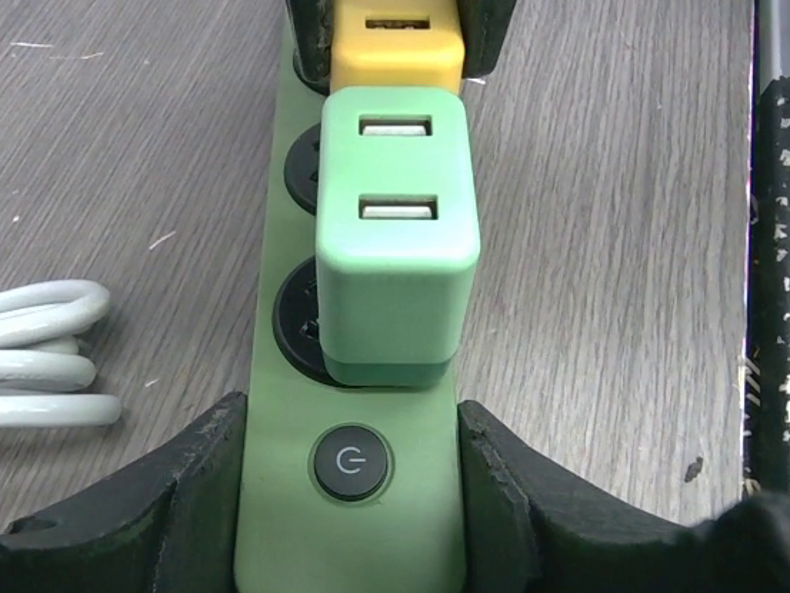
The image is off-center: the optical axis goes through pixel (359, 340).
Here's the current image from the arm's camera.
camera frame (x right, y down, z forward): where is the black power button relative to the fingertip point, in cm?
(0.0, 0.5, -2.6)
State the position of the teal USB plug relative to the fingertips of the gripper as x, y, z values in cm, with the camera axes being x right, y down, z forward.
(0.8, -3.2, -5.7)
